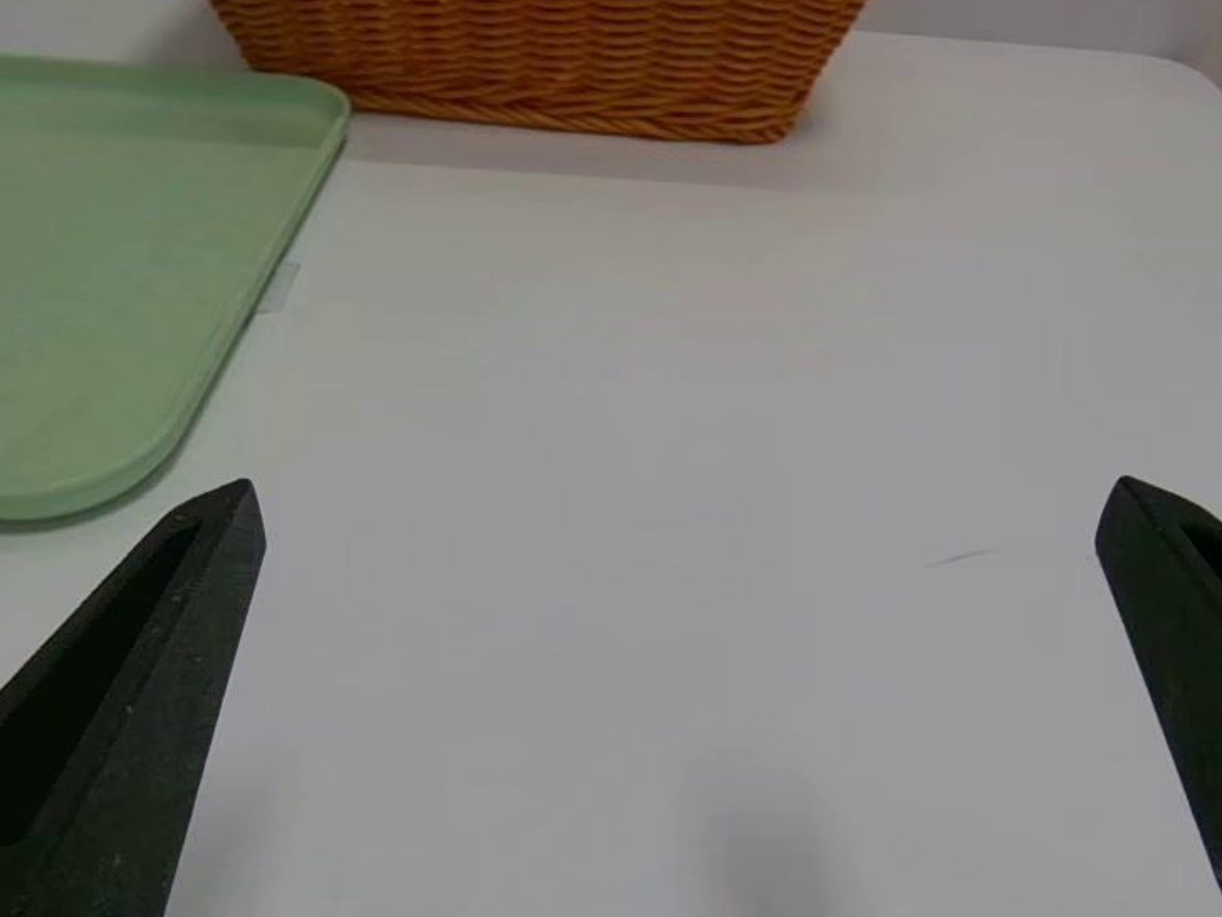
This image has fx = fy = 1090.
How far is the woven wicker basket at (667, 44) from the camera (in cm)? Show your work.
Real span ≈ 23.3 cm
Edge pixels: (240, 46), (835, 46)
Span in pixels = 835 − 240 = 595 px
Depth = focal length × real span ÷ span in pixels = 1090 × 23.3 ÷ 595 = 42.7 cm
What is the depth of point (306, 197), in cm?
37.5
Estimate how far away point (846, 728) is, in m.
0.224
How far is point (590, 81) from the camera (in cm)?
42.7
